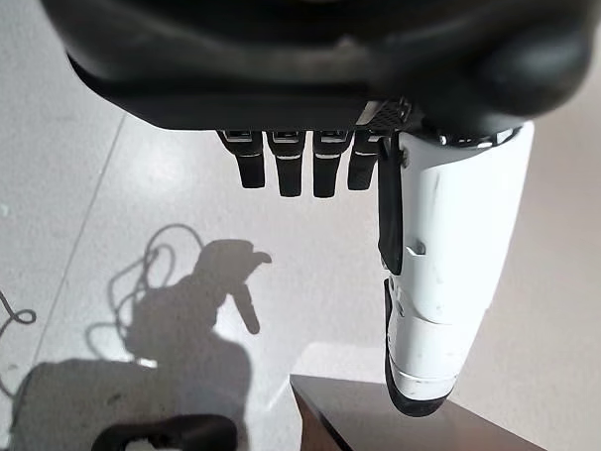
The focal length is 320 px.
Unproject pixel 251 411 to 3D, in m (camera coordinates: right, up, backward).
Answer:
(-0.075, -0.288, -0.510)

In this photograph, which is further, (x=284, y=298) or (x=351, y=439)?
(x=284, y=298)

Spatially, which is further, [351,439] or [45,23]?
[45,23]

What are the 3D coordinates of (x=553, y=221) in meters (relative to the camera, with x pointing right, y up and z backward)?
(0.687, 0.011, -0.854)

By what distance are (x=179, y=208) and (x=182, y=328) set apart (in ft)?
0.67

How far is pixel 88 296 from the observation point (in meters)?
0.50

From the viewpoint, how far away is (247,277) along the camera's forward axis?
1.885 feet

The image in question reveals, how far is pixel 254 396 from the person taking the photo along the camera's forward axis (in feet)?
1.70

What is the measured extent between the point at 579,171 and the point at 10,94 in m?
1.42

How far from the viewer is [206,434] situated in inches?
18.29

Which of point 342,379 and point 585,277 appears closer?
point 342,379

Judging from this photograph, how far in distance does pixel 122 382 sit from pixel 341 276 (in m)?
0.39

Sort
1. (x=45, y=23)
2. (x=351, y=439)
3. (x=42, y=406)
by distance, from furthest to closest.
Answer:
1. (x=45, y=23)
2. (x=42, y=406)
3. (x=351, y=439)

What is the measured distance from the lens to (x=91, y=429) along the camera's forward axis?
449mm

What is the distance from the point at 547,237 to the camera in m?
0.83

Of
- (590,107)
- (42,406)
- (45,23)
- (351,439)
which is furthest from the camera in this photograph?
(590,107)

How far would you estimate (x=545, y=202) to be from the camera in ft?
2.85

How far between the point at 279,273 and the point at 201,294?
137 millimetres

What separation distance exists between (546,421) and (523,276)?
30.3 centimetres

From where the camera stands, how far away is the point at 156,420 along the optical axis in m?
0.47

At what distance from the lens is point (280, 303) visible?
1.889 feet

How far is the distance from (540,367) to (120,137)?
38.33 inches

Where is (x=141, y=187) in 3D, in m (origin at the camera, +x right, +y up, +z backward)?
(-0.278, 0.066, -0.572)
